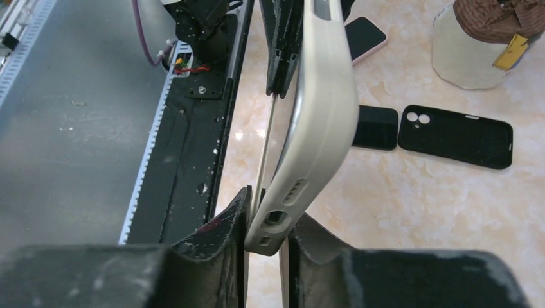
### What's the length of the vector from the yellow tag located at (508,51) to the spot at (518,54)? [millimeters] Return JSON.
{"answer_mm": 18}

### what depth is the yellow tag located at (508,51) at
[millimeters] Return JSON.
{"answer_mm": 358}

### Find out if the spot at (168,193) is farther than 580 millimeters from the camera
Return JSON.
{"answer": false}

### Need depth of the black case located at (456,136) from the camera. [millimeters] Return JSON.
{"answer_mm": 412}

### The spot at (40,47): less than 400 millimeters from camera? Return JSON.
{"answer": false}

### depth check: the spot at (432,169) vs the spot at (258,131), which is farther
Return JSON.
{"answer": "spot at (258,131)"}

